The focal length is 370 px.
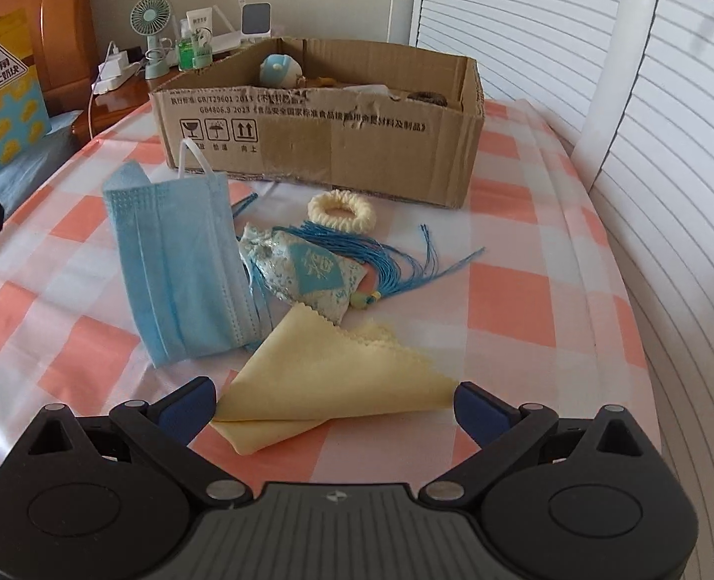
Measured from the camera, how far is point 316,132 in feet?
0.786

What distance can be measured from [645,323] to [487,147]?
251mm

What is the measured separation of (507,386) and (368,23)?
41.93 inches

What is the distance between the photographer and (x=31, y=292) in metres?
0.194

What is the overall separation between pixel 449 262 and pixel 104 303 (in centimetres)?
22.0

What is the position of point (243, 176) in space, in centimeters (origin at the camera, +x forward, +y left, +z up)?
(28.1, 9.1, 9.2)

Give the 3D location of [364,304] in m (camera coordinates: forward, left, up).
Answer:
(0.201, -0.004, -0.008)

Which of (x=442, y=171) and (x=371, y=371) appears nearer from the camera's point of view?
(x=371, y=371)

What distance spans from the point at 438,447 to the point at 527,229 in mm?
184

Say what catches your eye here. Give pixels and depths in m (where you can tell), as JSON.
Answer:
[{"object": "blue ball", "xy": [278, 70], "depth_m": 0.353}, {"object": "dark ring", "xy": [429, 98]}]

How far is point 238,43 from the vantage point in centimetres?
73.0

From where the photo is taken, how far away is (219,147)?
0.863 feet

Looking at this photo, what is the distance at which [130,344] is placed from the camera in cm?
17.4

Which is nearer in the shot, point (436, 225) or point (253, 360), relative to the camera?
point (253, 360)

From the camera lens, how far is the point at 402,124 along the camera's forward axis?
0.727ft

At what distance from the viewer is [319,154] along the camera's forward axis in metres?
0.253

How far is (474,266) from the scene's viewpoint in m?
0.231
